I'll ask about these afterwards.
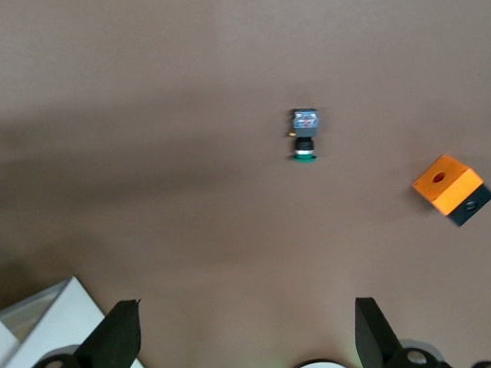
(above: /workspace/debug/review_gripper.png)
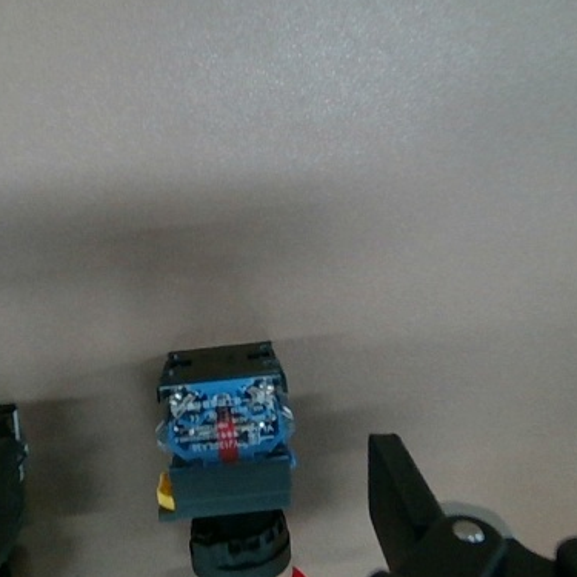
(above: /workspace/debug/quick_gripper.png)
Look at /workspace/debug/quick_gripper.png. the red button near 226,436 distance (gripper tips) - 0.011m.
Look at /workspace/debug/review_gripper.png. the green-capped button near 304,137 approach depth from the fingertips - 0.389m.
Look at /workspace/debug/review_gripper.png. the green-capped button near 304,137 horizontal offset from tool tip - Right by 0.063m.
